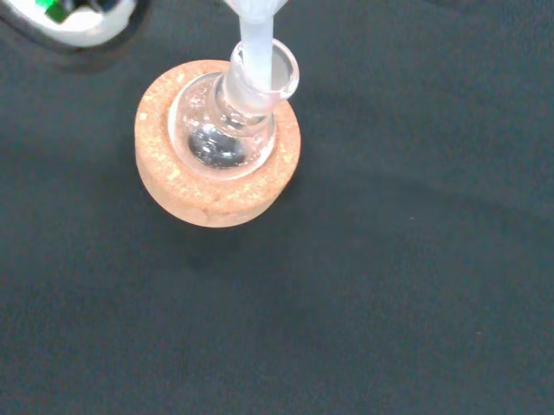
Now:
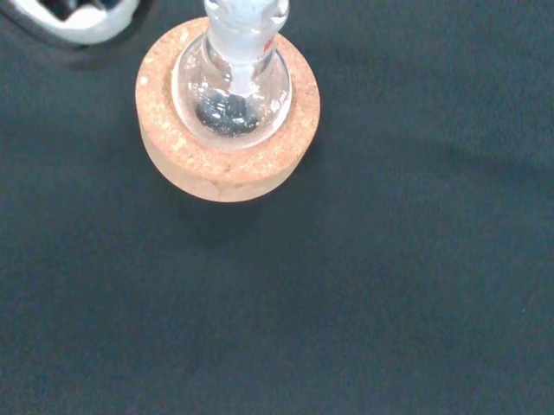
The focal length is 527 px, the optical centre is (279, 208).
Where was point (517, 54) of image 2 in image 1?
[476, 101]
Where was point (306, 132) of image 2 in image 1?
[288, 167]
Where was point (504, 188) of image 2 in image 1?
[462, 221]
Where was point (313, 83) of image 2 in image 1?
[295, 123]
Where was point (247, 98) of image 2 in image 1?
[236, 136]
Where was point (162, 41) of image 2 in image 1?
[160, 80]
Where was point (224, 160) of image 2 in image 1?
[214, 190]
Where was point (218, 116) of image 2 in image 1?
[209, 150]
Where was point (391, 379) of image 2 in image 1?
[359, 393]
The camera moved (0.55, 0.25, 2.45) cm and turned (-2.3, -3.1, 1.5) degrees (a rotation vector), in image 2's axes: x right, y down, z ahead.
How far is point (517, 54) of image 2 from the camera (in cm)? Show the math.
Match in image 1: (476, 101)
Lens distortion: small
Corrected for the turn = (476, 101) rotated by (2.3, 3.1, -1.5) degrees = (508, 70)
Disparity in y = 70 - 54 = 16 px
Pixels from centre = 70 - 208 = -138 px
Depth = (focal length * move down - pixels from centre * move ahead) / disparity = (527 * 0.25 - (-138) * 2.45) / 16 = (131.75 - (-338.1)) / 16 = 469.85 / 16 = 29.4 cm
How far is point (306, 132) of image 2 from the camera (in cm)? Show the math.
Match in image 1: (288, 167)
Lens distortion: small
Corrected for the turn = (288, 167) rotated by (2.3, 3.1, -1.5) degrees = (315, 145)
Disparity in y = 145 - 132 = 13 px
Pixels from centre = 145 - 208 = -63 px
Depth = (focal length * move down - pixels from centre * move ahead) / disparity = (527 * 0.25 - (-63) * 2.45) / 13 = (131.75 - (-154.35)) / 13 = 286.1 / 13 = 22.0 cm
